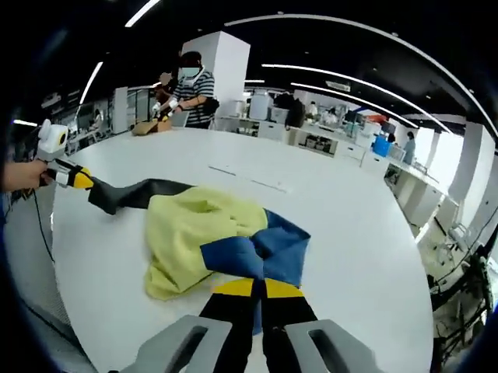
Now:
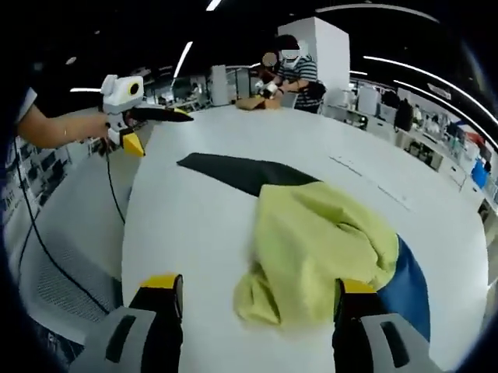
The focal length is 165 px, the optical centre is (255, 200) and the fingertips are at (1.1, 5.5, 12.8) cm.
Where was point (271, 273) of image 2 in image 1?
[160, 255]
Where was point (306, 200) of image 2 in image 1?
[180, 202]
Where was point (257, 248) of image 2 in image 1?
[150, 244]
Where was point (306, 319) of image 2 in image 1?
[191, 275]
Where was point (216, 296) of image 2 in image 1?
[130, 287]
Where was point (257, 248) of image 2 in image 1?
[150, 245]
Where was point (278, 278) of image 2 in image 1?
[164, 255]
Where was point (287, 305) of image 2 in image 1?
[175, 271]
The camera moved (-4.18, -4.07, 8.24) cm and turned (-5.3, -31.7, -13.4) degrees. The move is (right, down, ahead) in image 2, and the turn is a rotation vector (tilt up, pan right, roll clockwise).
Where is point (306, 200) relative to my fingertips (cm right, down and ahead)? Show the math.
In image 1: (180, 202)
Lens distortion: too large to triangulate
Depth ≈ 27.4 cm
Right of the camera = (x - centre x) × depth / focal length = (306 - 255) × 27.4 / 165 = 8.5 cm
Down from the camera = (y - centre y) × depth / focal length = (200 - 200) × 27.4 / 165 = 0.0 cm
Offset = (right, down, depth) - fingertips = (8.5, 0.0, 27.4) - (1.1, 5.5, 12.8) = (7.4, -5.5, 14.6) cm
Is that point where the fingertips would close? no
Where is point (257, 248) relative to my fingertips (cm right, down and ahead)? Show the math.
In image 1: (150, 244)
Lens distortion: significant, but it mostly cancels in the depth
With the camera's turn undone = (150, 244) rotated by (5.3, 31.7, 13.4) degrees = (249, 211)
Parallax in y = 211 - 248 = -37 px
Pixels from centre = 211 - 200 = 11 px
Depth = (focal length × move down - pixels from centre × move ahead) / parallax = (165 × (-4.07) - 11 × 8.24) / (-37) = (-671.55 - 90.64) / (-37) = -762.19 / (-37) = 20.6 cm
Right of the camera = (x - centre x) × depth / focal length = (257 - 255) × 20.6 / 165 = 0.2 cm
Down from the camera = (y - centre y) × depth / focal length = (248 - 200) × 20.6 / 165 = 6.0 cm
Offset = (right, down, depth) - fingertips = (0.2, 6.0, 20.6) - (1.1, 5.5, 12.8) = (-0.9, 0.5, 7.8) cm
Is that point where the fingertips would close? no
